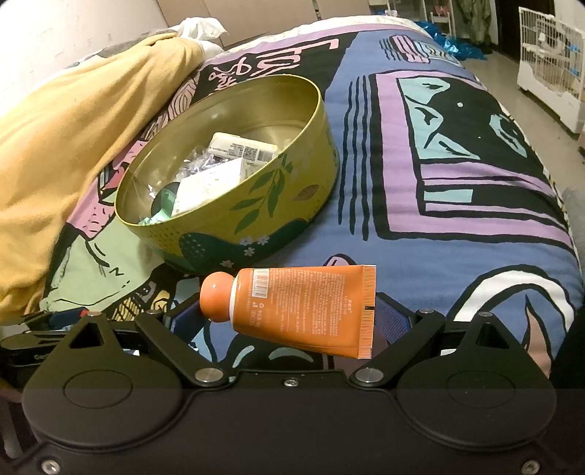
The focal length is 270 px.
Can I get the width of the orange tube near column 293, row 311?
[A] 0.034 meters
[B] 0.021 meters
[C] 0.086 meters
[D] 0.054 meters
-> A
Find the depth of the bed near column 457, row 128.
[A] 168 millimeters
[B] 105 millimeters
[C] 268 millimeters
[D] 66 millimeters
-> C
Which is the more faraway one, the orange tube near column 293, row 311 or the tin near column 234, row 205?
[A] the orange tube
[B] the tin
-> B
